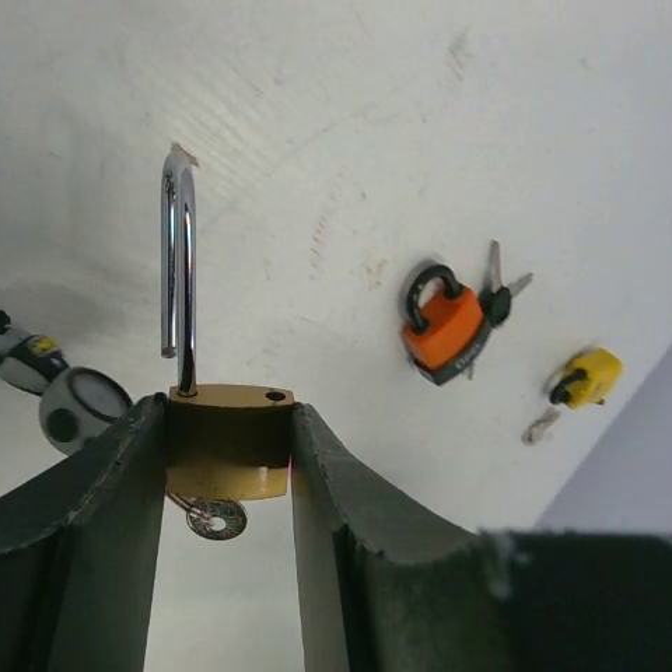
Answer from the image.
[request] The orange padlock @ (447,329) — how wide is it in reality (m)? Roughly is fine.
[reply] 0.05
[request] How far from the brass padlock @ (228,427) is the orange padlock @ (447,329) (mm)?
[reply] 208
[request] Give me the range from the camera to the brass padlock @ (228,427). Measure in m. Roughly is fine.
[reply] 0.14
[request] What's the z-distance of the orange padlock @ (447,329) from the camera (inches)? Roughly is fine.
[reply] 12
